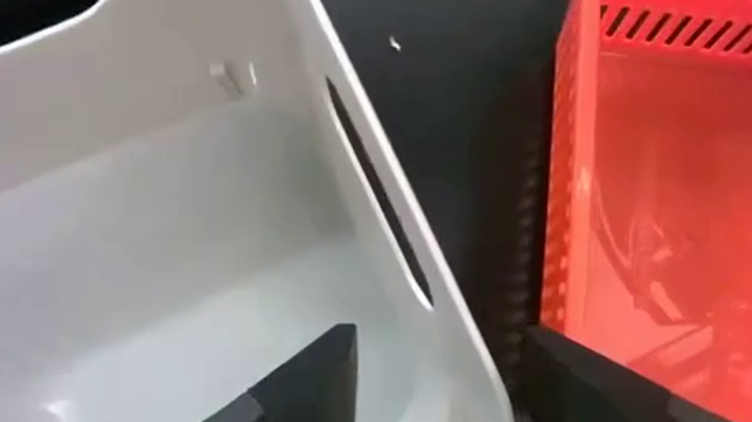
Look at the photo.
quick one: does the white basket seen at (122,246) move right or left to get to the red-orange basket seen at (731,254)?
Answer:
Right.
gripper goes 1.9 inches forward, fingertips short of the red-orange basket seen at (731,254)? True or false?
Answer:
True.
